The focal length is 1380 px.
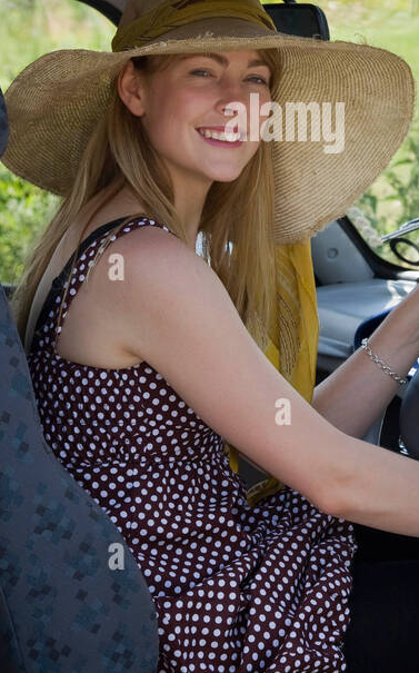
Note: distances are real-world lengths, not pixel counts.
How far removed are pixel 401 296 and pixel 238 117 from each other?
1308 millimetres

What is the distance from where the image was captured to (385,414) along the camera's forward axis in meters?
2.55

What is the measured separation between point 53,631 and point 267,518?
1.67 feet

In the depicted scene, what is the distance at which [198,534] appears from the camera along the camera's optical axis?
1935mm

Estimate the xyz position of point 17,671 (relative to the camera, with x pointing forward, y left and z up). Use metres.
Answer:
(1.67, 0.22, -0.38)

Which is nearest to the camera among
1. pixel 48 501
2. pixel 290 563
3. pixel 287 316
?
pixel 48 501

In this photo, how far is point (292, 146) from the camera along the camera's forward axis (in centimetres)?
235

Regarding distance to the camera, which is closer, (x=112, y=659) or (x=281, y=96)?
(x=112, y=659)

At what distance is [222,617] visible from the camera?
6.15 ft

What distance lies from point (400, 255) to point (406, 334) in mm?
1218

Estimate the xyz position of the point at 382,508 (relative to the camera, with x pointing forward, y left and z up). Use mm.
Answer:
(1872, -232, -229)

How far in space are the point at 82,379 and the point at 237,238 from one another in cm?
51

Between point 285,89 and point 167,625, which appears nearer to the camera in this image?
point 167,625

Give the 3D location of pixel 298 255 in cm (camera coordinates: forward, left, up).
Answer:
(248, -16, 15)

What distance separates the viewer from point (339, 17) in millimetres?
2830

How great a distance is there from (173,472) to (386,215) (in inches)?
124

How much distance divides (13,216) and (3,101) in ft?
13.7

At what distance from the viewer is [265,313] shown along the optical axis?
7.52ft

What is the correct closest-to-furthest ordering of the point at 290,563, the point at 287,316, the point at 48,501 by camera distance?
1. the point at 48,501
2. the point at 290,563
3. the point at 287,316

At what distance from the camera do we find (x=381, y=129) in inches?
90.6

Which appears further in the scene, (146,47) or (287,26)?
(287,26)

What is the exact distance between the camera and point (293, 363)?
2.39 metres

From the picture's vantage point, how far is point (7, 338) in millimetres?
1697
